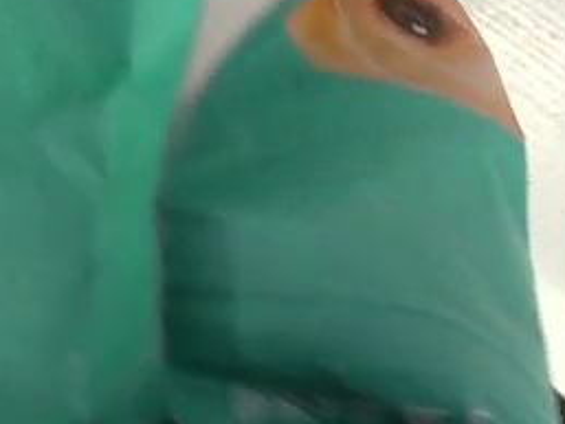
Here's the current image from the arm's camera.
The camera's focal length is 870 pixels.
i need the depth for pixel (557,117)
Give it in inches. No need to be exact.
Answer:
14 in.
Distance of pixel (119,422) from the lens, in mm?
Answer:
89 mm.
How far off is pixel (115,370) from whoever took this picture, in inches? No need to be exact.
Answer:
4 in.
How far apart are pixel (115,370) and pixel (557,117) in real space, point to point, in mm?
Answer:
308 mm.
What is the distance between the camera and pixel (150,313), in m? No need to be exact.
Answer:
0.10 m.
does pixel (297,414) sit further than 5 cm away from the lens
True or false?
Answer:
True.
